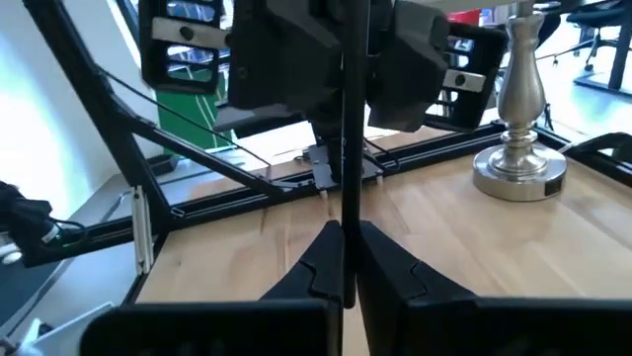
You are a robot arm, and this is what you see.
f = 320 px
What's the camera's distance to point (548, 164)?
around 18.6 in
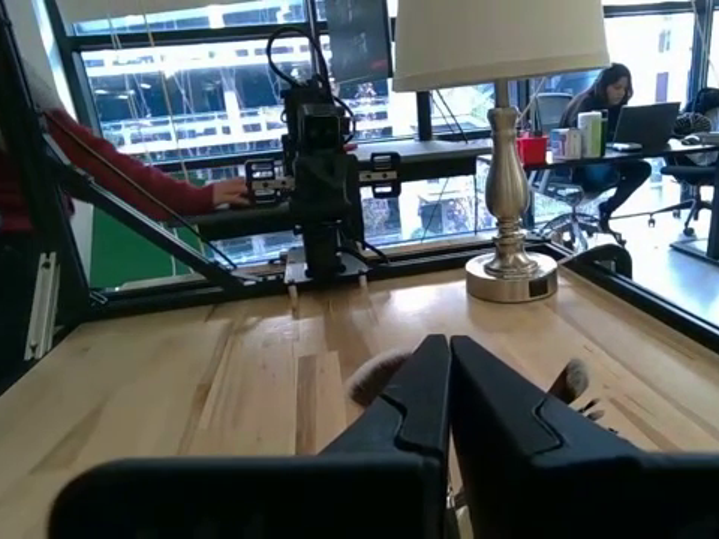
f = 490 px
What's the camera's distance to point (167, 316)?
around 28.9 in
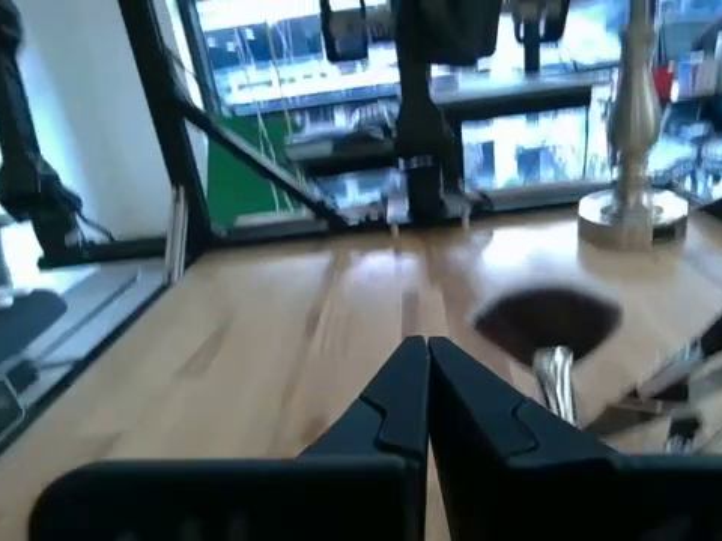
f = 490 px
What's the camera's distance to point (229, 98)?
around 148.7 in
